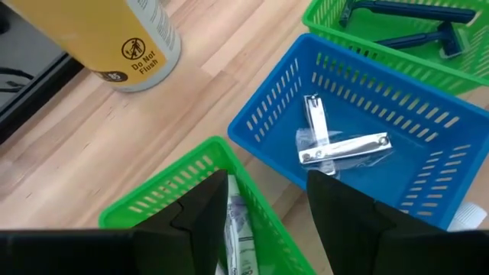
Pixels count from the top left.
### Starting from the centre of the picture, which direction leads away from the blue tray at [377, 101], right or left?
Left

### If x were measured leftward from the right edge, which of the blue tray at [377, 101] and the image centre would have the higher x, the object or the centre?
The centre

